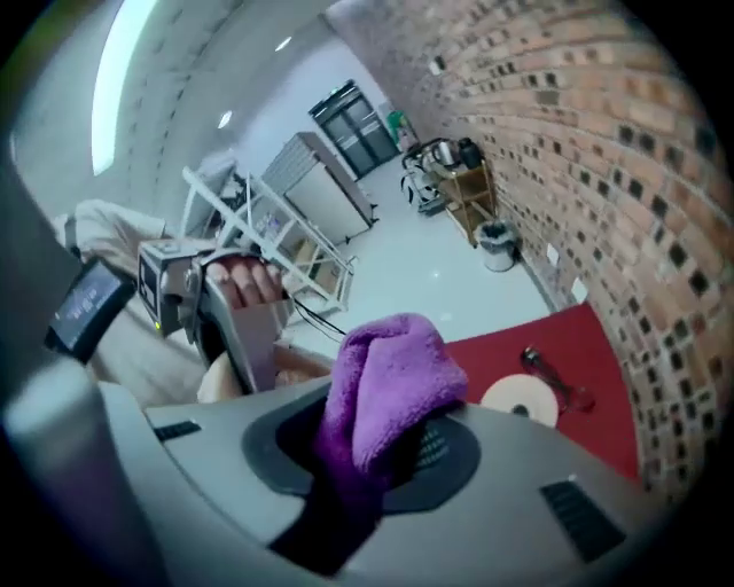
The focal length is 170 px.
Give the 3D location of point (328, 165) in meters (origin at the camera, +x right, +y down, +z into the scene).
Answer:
(-0.537, -1.811, 2.116)

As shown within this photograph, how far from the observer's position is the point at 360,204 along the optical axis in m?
2.613

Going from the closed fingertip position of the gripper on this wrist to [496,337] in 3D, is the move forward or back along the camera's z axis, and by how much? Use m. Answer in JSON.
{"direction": "forward", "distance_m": 0.240}

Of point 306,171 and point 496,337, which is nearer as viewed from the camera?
point 496,337

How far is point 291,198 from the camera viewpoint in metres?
2.411

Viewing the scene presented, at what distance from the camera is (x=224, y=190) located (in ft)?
4.692

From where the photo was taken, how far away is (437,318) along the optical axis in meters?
1.246

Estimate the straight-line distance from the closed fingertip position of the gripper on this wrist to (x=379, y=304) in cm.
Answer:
157.4

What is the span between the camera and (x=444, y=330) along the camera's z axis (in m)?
1.158

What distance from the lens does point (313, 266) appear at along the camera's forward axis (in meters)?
1.760

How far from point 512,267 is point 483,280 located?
0.800 ft

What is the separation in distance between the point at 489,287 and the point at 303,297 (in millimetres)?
1807

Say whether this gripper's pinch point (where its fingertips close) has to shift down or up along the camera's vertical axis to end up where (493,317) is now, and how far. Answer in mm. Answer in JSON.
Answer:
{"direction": "down", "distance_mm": 111}

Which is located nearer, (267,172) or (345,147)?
(267,172)

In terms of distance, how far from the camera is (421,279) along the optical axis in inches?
60.77

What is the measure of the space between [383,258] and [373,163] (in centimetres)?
440.4

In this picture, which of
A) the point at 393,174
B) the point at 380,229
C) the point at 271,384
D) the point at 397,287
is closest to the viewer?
the point at 271,384

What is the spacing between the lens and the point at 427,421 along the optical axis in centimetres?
6.1

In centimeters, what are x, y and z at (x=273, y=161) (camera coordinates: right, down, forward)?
(-132.8, -188.6, 195.1)

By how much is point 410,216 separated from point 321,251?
1.310 metres

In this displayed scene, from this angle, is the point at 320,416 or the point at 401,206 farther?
the point at 401,206

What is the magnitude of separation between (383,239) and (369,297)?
95.1 cm

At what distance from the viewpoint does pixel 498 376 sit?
0.979ft

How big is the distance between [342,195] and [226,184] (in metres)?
1.514

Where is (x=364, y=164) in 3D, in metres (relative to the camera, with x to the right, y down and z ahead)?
(-0.064, -3.988, 4.669)

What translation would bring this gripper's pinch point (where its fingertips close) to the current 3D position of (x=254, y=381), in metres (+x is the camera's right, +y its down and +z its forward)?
(-0.083, 0.018, 0.009)

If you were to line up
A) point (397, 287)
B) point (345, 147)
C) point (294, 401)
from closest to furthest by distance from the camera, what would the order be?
point (294, 401)
point (397, 287)
point (345, 147)
